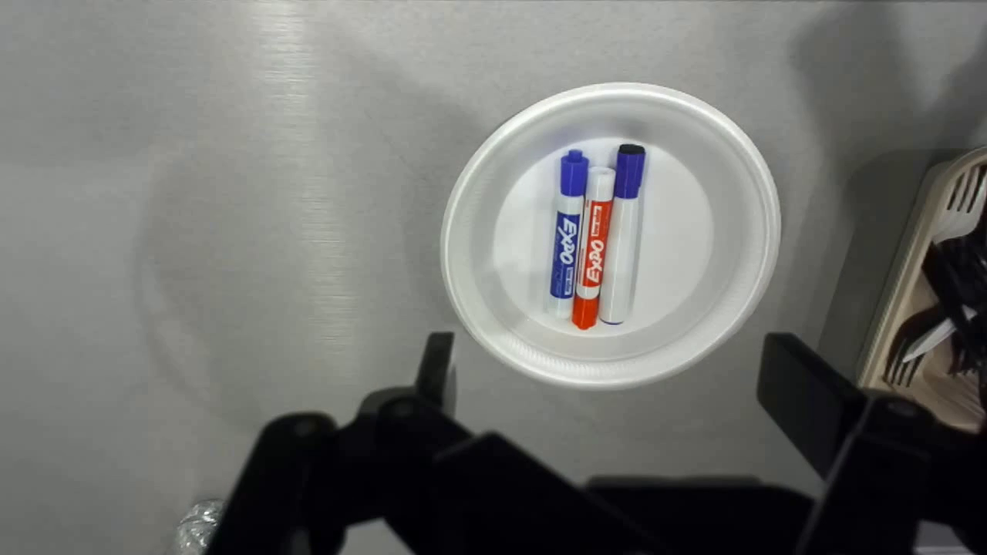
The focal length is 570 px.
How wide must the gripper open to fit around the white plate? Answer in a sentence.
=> The real width of the white plate is roughly 0.221 metres.
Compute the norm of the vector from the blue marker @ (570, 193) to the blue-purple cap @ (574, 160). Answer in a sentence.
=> The real-world distance between the blue marker @ (570, 193) and the blue-purple cap @ (574, 160) is approximately 0.021 metres.
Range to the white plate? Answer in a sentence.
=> Seen from the camera, the white plate lies at a depth of 0.390 metres.
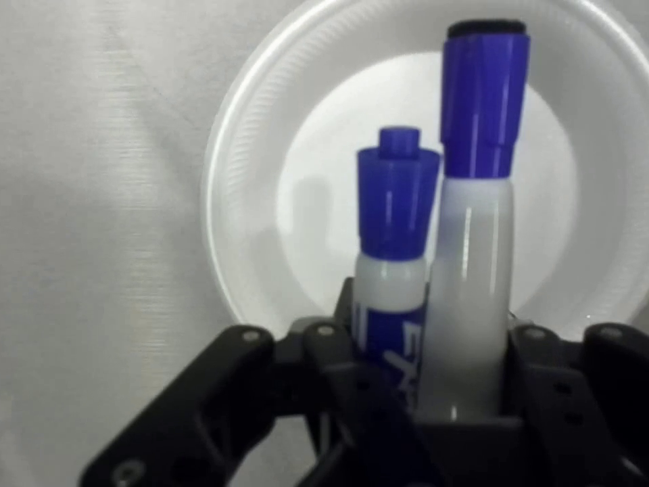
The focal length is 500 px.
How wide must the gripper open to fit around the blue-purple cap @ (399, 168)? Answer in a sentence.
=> The real width of the blue-purple cap @ (399, 168) is roughly 0.018 metres.
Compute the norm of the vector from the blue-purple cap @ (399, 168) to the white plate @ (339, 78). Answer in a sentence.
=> The real-world distance between the blue-purple cap @ (399, 168) and the white plate @ (339, 78) is approximately 0.145 metres.
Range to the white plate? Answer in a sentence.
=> Seen from the camera, the white plate lies at a depth of 0.243 metres.
